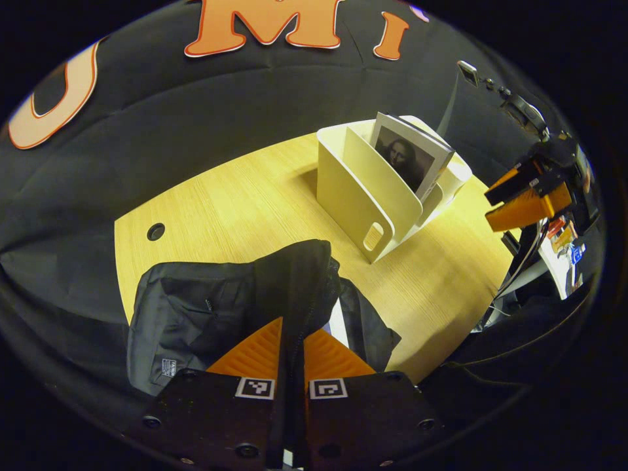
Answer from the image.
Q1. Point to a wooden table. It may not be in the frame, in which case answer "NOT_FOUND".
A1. (x=235, y=203)

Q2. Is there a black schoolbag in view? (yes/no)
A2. Yes.

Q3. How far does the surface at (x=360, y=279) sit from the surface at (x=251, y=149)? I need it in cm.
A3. About 50.7 cm.

